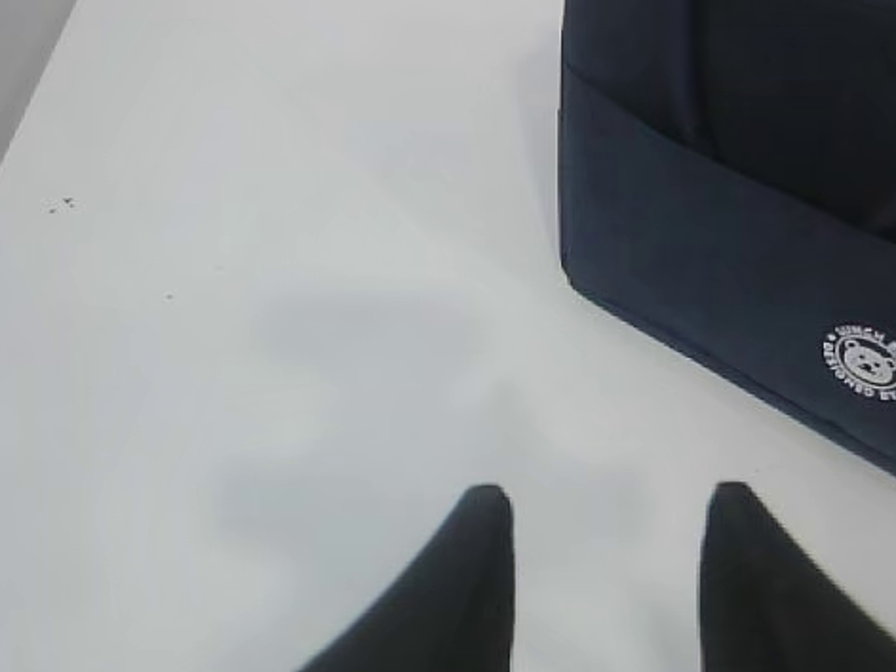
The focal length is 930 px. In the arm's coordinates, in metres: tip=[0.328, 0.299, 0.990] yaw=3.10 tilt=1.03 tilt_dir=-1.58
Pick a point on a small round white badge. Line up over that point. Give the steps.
Small round white badge: at (872, 366)
Spot straight below the gripper: below the picture
Offset right in the picture ≈ 0.088 m
Offset up in the picture ≈ 0.137 m
Picture right, in the arm's axes = (cos(yaw), sin(yaw)) = (cos(3.10), sin(3.10)) = (-0.999, 0.042)
Picture up, in the arm's axes = (-sin(yaw), cos(yaw)) = (-0.042, -0.999)
Move = offset right × picture right + offset up × picture up = 0.088 × (-0.999, 0.042) + 0.137 × (-0.042, -0.999) = (-0.094, -0.133) m
Goal = tip + move = (0.328, 0.299) + (-0.094, -0.133) = (0.234, 0.166) m
Distance to move = √((-0.094)² + (-0.133)²) = 0.163 m
Lined up already (within 0.02 m)? 0.163 ≥ 0.02, so no
